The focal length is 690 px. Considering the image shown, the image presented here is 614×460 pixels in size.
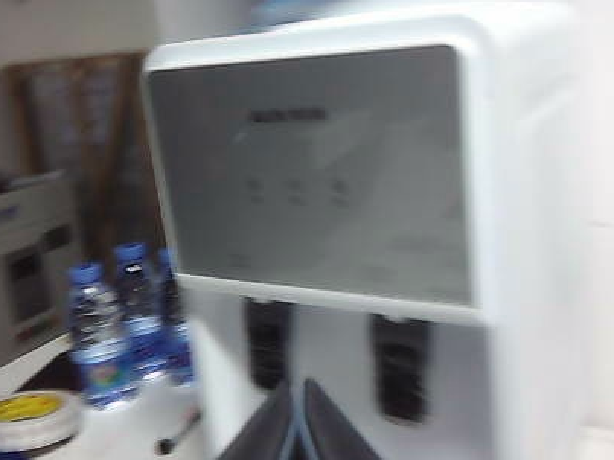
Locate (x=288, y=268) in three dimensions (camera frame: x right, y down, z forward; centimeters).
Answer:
(-1.2, 2.6, 46.8)

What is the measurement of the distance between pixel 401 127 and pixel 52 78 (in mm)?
1847

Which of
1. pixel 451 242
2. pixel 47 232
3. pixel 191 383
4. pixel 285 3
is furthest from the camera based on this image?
pixel 47 232

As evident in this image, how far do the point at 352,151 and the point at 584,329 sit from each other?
1.216ft

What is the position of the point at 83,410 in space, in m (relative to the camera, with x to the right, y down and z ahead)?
(-0.252, 0.203, 0.780)

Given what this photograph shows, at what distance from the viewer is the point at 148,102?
1.577 ft

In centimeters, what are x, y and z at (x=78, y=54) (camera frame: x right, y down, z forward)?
(-76.2, -58.7, 228.0)

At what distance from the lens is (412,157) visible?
39.9 centimetres

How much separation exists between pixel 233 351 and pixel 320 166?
20.2cm

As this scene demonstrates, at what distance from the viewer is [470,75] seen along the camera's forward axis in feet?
1.208

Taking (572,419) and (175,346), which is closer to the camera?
(572,419)

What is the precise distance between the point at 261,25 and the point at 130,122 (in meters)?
1.502

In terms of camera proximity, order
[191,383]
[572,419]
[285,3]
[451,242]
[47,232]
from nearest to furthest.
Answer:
[451,242]
[285,3]
[572,419]
[191,383]
[47,232]

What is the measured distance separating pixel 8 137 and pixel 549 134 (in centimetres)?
196.6

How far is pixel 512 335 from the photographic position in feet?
1.421

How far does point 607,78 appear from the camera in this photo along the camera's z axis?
604 mm

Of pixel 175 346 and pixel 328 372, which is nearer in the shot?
pixel 328 372

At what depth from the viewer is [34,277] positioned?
6.010 feet

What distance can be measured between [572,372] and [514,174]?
0.936ft

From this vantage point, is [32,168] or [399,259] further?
[32,168]

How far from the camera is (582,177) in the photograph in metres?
0.629

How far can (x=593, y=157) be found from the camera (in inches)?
24.71

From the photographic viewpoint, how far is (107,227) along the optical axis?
82.08 inches
